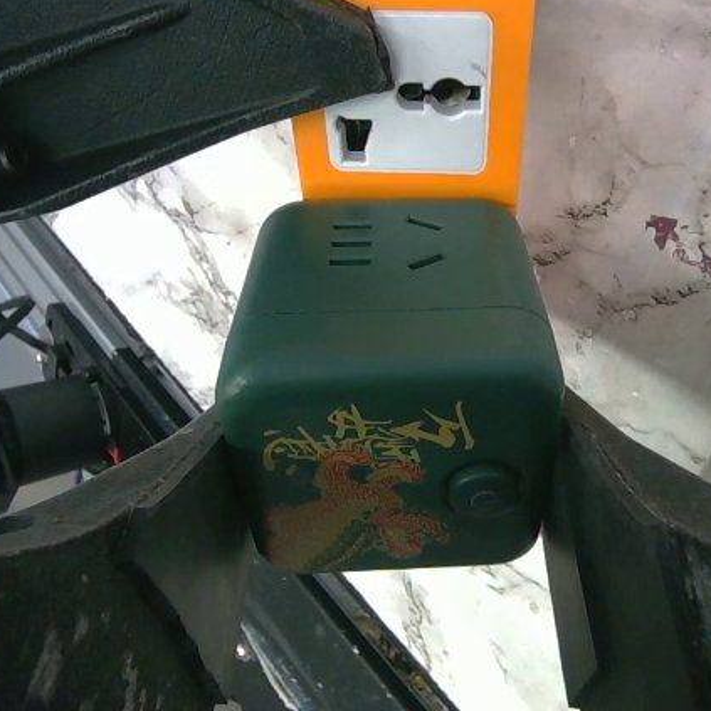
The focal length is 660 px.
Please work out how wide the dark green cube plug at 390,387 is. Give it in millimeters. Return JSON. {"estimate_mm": 55}
